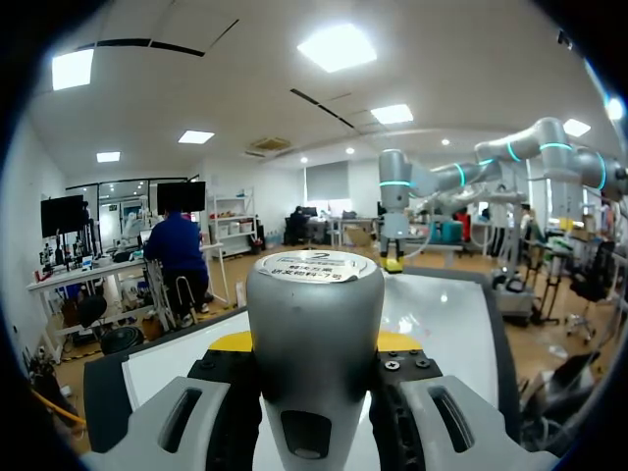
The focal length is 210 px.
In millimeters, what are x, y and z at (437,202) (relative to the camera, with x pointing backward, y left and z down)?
(-1574, -1023, -350)

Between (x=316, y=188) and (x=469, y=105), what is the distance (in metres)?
4.678

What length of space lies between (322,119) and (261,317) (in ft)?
12.410

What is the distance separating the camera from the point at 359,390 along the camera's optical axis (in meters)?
0.070

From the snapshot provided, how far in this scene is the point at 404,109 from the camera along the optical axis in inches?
100.61

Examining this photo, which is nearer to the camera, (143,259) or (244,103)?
(143,259)

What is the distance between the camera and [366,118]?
307.9cm

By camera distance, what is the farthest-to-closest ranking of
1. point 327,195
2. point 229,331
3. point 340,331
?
point 327,195, point 229,331, point 340,331

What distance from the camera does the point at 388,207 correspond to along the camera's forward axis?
63.0 cm

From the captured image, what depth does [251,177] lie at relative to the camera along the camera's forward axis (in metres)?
5.237

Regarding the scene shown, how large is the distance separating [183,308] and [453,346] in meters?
1.954

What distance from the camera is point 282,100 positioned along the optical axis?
7.958ft

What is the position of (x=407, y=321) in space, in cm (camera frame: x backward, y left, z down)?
(-43.8, -21.0, 18.7)

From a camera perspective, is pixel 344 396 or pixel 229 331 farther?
pixel 229 331

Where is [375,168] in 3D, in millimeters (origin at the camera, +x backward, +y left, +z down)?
(-5162, -1499, -1992)

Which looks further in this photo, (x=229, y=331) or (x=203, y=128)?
(x=203, y=128)

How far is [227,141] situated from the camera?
3.676 metres

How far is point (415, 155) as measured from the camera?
4546 mm

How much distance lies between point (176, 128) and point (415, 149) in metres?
5.146

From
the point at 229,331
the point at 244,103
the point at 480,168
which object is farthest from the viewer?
the point at 244,103

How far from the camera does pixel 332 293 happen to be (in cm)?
6.2

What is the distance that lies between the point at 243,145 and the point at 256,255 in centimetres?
269.2

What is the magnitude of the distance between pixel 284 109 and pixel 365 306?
340.0 cm
